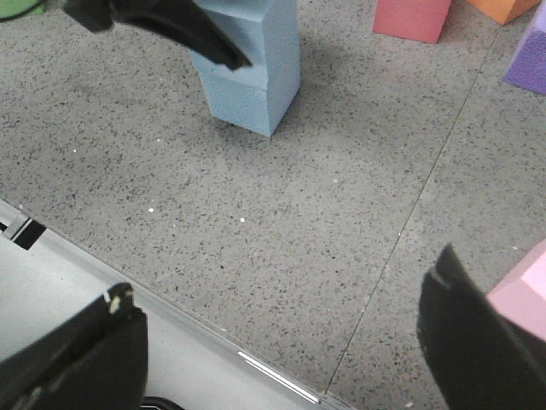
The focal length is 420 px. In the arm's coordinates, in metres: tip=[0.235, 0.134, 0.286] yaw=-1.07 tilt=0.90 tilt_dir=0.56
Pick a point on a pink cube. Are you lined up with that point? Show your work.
Pink cube: at (418, 20)
Spot straight below the gripper: (303, 387)
Gap right in the picture ≈ 0.117 m
Gap up in the picture ≈ 0.291 m
Picture right, in the arm's axes = (cos(yaw), sin(yaw)) = (cos(-1.07), sin(-1.07)) = (0.480, -0.877)
Picture up, in the arm's axes = (-sin(yaw), cos(yaw)) = (0.877, 0.480)
Move = gap right × picture right + gap up × picture up = 0.117 × (0.480, -0.877) + 0.291 × (0.877, 0.480) = (0.311, 0.037) m
New position = tip + move = (0.235, 0.134) + (0.311, 0.037) = (0.546, 0.171) m
Length of the move = √(0.311² + 0.037²) = 0.313 m
Lined up (within 0.02 m)? 0.313 ≥ 0.02, so no
